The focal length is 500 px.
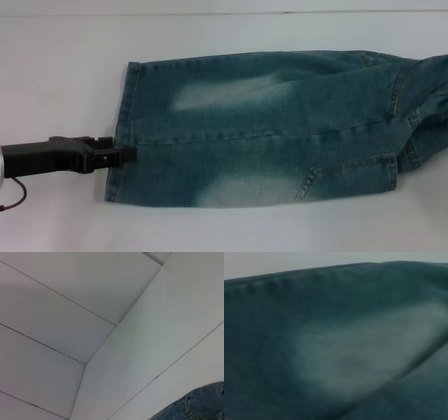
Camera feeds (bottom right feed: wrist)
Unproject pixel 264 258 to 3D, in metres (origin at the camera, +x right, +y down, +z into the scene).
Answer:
(-0.056, -0.061, 0.392)

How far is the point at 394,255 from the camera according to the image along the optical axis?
51.9cm

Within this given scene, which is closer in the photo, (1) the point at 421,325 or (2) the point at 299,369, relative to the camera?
(2) the point at 299,369

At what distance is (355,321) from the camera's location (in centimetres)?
36.6

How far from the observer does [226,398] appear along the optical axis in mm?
268

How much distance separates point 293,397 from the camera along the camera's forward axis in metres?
0.287

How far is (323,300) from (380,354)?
0.199ft

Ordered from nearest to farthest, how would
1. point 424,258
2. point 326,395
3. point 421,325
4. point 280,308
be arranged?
point 326,395, point 280,308, point 421,325, point 424,258

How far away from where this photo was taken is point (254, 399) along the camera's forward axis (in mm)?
275

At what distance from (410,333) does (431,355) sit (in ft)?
0.082

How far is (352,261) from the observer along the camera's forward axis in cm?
46.3

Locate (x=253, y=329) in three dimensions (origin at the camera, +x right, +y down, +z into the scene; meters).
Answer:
(-0.052, -0.004, 0.317)

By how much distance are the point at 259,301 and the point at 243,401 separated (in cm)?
8.7

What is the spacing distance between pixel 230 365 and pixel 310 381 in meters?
0.048

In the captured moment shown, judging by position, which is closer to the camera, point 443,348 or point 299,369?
point 299,369

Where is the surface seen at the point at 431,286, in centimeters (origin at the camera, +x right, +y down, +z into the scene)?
(8.4, -4.4, 44.3)

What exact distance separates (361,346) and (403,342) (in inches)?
1.57

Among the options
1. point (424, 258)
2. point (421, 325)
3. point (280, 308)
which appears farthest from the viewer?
point (424, 258)

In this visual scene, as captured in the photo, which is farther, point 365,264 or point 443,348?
point 365,264

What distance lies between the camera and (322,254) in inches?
17.50

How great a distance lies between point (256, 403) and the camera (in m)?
0.274

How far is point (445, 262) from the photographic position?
0.578 metres
